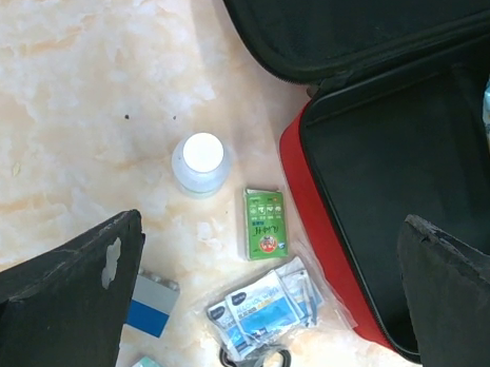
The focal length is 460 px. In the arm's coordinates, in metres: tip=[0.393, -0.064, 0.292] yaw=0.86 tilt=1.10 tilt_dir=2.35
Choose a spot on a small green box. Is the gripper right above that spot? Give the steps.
Small green box: pixel (266, 215)
Where the gripper would land: (220, 256)
Gap right in the image ≈ 0.040 m
Gap up in the image ≈ 0.035 m
Image right, in the arm's axes = (cos(yaw), sin(yaw)) = (cos(0.86), sin(0.86)) = (0.652, 0.758)
Image up, in the arm's axes = (-sin(yaw), cos(yaw)) = (-0.758, 0.652)
Move = gap right * image right + gap up * image up = 0.040 * (0.652, 0.758) + 0.035 * (-0.758, 0.652) = (0.000, 0.053) m
New position = tip + move = (0.393, -0.064) + (0.000, 0.053) = (0.393, -0.011) m
Distance to move = sqrt(0.000^2 + 0.053^2) = 0.053 m
Lined up (within 0.02 m)? 0.053 >= 0.02, so no
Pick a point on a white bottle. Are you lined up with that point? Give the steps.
White bottle: pixel (200, 157)
Where the gripper would land: (220, 256)
Gap right in the image ≈ -0.020 m
Gap up in the image ≈ 0.065 m
Image right, in the arm's axes = (cos(yaw), sin(yaw)) = (cos(0.86), sin(0.86)) = (0.652, 0.758)
Image up, in the arm's axes = (-sin(yaw), cos(yaw)) = (-0.758, 0.652)
Move = gap right * image right + gap up * image up = -0.020 * (0.652, 0.758) + 0.065 * (-0.758, 0.652) = (-0.062, 0.027) m
New position = tip + move = (0.393, -0.064) + (-0.062, 0.027) = (0.331, -0.037) m
Distance to move = sqrt((-0.062)^2 + 0.027^2) = 0.068 m
Lined up (within 0.02 m)? 0.068 >= 0.02, so no
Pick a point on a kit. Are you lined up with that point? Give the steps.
Kit: pixel (374, 4)
Where the gripper would land: (220, 256)
Gap right in the image ≈ 0.123 m
Gap up in the image ≈ 0.210 m
Image right, in the arm's axes = (cos(yaw), sin(yaw)) = (cos(0.86), sin(0.86)) = (0.652, 0.758)
Image up, in the arm's axes = (-sin(yaw), cos(yaw)) = (-0.758, 0.652)
Move = gap right * image right + gap up * image up = 0.123 * (0.652, 0.758) + 0.210 * (-0.758, 0.652) = (-0.079, 0.230) m
New position = tip + move = (0.393, -0.064) + (-0.079, 0.230) = (0.314, 0.166) m
Distance to move = sqrt((-0.079)^2 + 0.230^2) = 0.243 m
Lined up (within 0.02 m)? 0.243 >= 0.02, so no
